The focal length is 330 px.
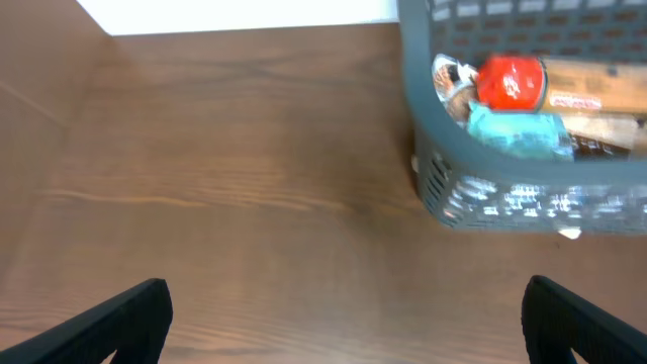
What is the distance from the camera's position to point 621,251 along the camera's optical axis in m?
0.395

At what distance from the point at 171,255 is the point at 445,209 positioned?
37.3 centimetres

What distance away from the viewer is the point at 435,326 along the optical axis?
1.277 ft

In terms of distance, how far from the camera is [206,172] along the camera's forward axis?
50.9 cm

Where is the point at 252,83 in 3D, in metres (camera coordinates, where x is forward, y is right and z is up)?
(0.565, -0.127, 0.171)

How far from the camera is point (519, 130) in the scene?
337 millimetres

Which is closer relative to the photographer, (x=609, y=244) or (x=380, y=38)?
(x=609, y=244)

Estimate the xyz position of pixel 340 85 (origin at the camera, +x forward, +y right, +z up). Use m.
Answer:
(0.540, 0.023, 0.159)

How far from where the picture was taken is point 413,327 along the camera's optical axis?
0.392 metres

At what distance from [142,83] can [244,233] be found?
1.192 ft

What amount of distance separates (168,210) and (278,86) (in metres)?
0.266

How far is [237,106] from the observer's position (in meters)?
0.550

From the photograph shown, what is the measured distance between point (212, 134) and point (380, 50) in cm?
31.6

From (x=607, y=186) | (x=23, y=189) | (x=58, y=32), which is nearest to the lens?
(x=607, y=186)

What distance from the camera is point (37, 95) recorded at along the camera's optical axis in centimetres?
52.8

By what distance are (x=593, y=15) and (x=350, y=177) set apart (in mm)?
362

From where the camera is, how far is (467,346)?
0.377m

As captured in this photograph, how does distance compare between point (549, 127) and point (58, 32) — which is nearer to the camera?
point (549, 127)

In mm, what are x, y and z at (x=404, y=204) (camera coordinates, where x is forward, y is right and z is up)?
(450, 108, -31)

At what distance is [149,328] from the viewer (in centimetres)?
9.0

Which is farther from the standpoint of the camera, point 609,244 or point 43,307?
point 43,307

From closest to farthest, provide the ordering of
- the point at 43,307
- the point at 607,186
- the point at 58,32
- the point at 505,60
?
the point at 607,186 < the point at 505,60 < the point at 43,307 < the point at 58,32

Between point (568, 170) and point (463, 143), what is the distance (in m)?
0.055
